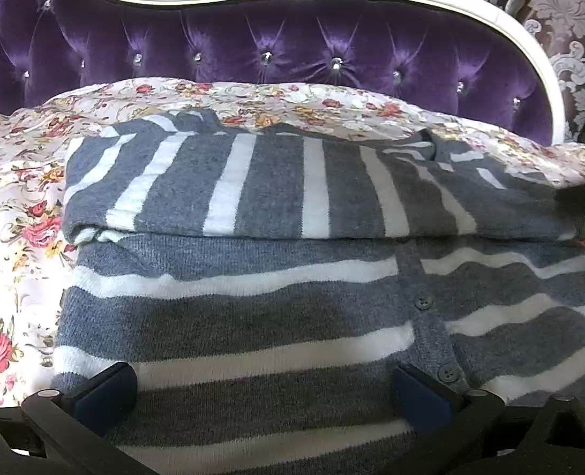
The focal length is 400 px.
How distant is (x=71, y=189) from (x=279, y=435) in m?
0.167

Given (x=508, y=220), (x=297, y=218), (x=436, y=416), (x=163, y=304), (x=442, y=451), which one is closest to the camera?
(x=442, y=451)

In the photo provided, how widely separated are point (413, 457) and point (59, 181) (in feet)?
0.826

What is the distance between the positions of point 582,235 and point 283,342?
24.7 centimetres

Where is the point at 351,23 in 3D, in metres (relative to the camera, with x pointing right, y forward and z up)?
(0.083, 0.479, 0.289)

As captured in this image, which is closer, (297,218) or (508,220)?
(297,218)

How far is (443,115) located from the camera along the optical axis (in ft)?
1.650

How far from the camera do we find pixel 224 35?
1.620ft

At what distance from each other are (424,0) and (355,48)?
137 mm

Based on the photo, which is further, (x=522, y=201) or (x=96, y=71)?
(x=96, y=71)

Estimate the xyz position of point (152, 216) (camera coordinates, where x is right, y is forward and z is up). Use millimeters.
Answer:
(-63, 172, 10)

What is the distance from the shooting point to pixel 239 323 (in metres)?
0.146

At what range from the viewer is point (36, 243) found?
6.91 inches

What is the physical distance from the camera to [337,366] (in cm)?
13.5

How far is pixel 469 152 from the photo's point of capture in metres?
0.344

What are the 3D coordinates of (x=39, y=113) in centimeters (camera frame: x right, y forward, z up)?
(-28.9, 38.4, 15.4)

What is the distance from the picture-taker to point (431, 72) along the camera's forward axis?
499 millimetres

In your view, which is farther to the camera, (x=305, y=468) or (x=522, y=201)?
(x=522, y=201)

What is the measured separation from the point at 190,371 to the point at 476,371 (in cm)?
10.5

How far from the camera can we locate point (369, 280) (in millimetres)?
171

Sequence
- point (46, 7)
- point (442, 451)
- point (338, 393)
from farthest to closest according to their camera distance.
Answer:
point (46, 7) → point (338, 393) → point (442, 451)

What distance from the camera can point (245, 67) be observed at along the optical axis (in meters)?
0.510

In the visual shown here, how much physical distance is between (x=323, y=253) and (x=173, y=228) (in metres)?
0.069
